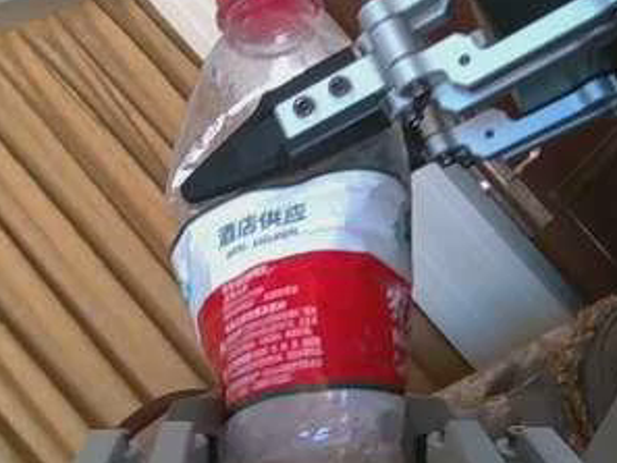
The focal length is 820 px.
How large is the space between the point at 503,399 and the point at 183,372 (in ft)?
4.698

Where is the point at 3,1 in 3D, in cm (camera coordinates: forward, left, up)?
(242.9, 92.7, 70.0)

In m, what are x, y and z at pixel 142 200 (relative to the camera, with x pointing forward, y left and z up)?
(2.707, 0.556, 0.104)

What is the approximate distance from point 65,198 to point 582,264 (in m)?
1.547

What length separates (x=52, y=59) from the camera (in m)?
2.816

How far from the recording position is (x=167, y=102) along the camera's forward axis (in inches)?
115.97

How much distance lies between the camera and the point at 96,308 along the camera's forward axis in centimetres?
244.4

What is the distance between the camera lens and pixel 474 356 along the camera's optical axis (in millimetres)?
2478

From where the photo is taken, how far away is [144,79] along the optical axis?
116.36 inches

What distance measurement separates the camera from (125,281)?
8.321 ft

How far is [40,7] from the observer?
2.787 m

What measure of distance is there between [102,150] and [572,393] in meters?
1.942

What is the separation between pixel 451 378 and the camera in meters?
2.842

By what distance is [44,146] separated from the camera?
103.08 inches

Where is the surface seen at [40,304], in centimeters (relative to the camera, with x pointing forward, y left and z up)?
(236.1, 78.7, -21.3)

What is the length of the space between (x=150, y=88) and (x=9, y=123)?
0.557 metres
